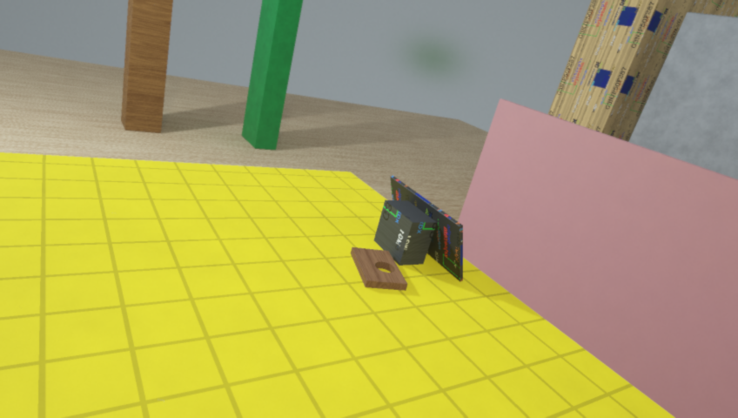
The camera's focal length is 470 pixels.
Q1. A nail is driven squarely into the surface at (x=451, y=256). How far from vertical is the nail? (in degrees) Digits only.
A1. 67

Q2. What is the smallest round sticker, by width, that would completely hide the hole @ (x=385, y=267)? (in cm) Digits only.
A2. 2.5

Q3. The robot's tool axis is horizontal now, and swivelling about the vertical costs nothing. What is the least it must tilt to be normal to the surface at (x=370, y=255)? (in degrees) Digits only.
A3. 90

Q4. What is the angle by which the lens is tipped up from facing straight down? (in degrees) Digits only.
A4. 70

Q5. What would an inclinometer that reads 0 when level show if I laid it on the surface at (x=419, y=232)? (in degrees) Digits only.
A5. 90

